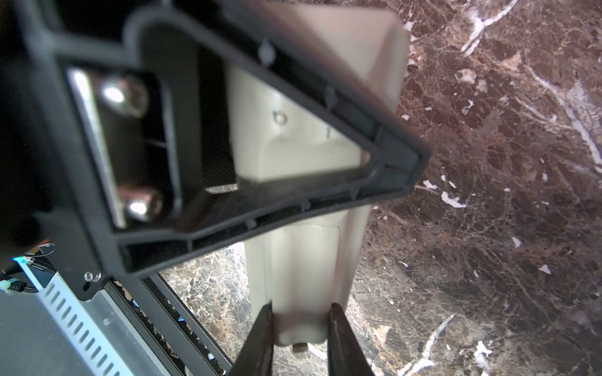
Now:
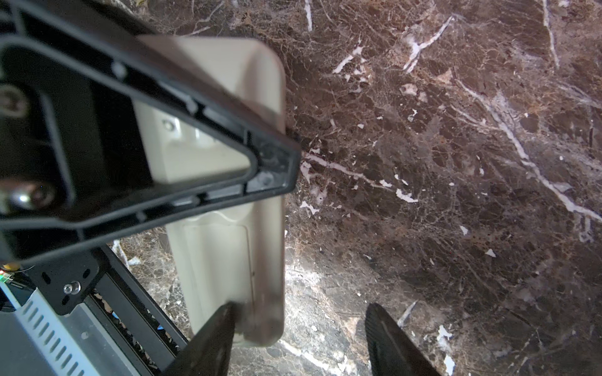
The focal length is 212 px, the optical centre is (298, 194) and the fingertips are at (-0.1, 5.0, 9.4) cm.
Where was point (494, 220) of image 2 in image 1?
[554, 233]
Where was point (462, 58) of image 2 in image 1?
[536, 39]
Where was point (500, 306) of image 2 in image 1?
[550, 327]
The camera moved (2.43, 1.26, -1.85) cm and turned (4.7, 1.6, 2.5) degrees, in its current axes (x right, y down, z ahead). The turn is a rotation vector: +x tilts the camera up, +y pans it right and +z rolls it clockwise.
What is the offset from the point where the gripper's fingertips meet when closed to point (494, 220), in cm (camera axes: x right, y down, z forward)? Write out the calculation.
In image 1: (554, 233)
Lens distortion: small
Corrected for the turn = (554, 233) rotated by (-4.7, -1.6, -2.5) degrees = (546, 239)
Disparity in x = 546 − 494 = 52 px
Pixels from centre = 546 − 298 = 248 px
Depth = (focal length × move right − pixels from centre × move ahead) / disparity = (212 × 2.43 − 248 × (-1.85)) / 52 = (515.16 − (-458.8)) / 52 = 973.96 / 52 = 18.7 cm
Right of the camera ≈ 17.4 cm
Down from the camera ≈ 2.1 cm
Offset = (right, down, depth) − fingertips = (17.4, 2.1, 18.7) − (-0.1, 5.0, 9.4) = (17.5, -2.9, 9.3) cm
Would the fingertips close on that exact spot? no
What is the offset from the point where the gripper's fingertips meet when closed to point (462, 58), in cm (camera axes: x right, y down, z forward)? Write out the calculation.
In image 1: (536, 39)
Lens distortion: small
Corrected for the turn = (536, 39) rotated by (-4.7, -1.6, -2.5) degrees = (505, 59)
Disparity in x = 505 − 462 = 43 px
Pixels from centre = 505 − 298 = 207 px
Depth = (focal length × move right − pixels from centre × move ahead) / disparity = (212 × 2.43 − 207 × (-1.85)) / 43 = (515.16 − (-382.95)) / 43 = 898.11 / 43 = 20.9 cm
Right of the camera ≈ 16.3 cm
Down from the camera ≈ -12.6 cm
Offset = (right, down, depth) − fingertips = (16.3, -12.6, 20.9) − (-0.1, 5.0, 9.4) = (16.4, -17.6, 11.5) cm
Would the fingertips close on that exact spot? no
